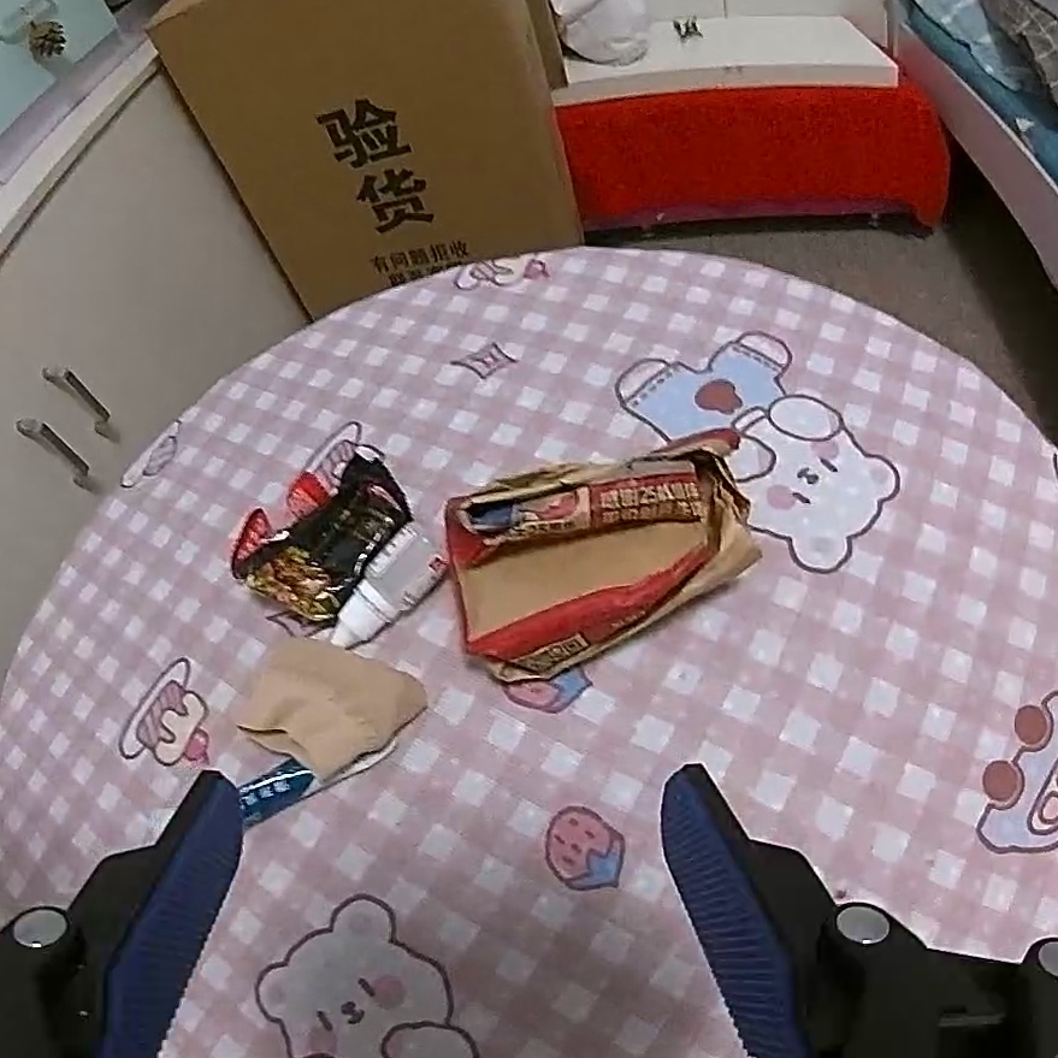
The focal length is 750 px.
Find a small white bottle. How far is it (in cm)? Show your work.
Pixel: (389, 584)
Edges: (335, 642), (433, 544)
Apparent size = sqrt((433 - 335)^2 + (642 - 544)^2) = 139 px
Physical size ≈ 5.8 cm
Depth = focal length * physical size / apparent size = 750 * 5.8 / 139 = 31.3 cm
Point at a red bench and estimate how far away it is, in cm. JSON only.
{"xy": [750, 136], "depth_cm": 110.3}
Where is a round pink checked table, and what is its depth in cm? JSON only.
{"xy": [931, 521], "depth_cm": 26.0}
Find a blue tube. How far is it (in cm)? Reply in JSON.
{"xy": [275, 786], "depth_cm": 27.7}
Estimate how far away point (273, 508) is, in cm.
36.2
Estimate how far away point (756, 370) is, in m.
0.319
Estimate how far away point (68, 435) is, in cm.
69.3
